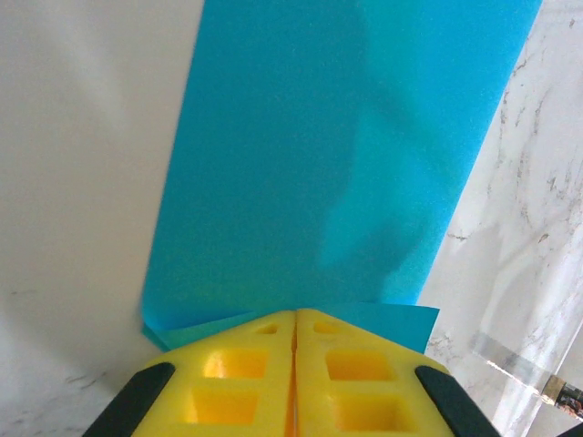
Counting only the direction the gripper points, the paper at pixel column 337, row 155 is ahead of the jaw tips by 0.9 centimeters.
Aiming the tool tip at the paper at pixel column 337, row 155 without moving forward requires 1.0 centimeters to the right and 4.5 centimeters up.
